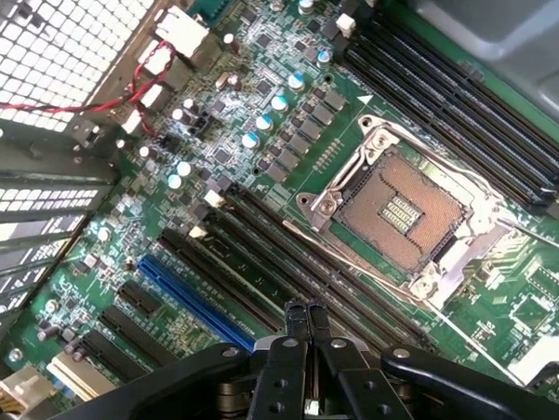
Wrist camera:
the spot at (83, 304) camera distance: 227 millimetres
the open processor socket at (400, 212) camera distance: 205 millimetres
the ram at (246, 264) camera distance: 210 millimetres
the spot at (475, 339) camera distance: 206 millimetres
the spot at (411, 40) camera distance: 197 millimetres
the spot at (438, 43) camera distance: 199 millimetres
